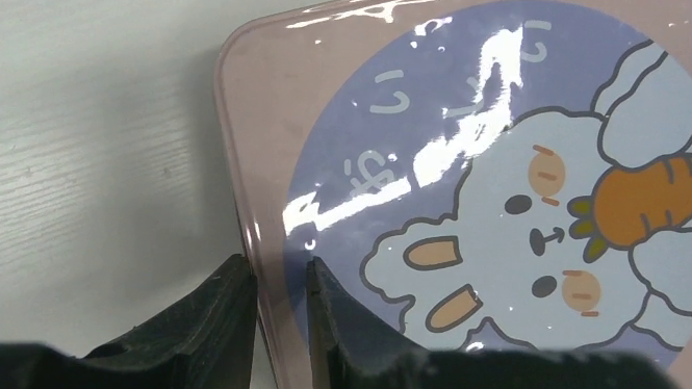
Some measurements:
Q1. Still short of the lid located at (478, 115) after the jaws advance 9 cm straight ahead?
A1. No

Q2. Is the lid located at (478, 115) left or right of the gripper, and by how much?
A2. Right by 0.07 m

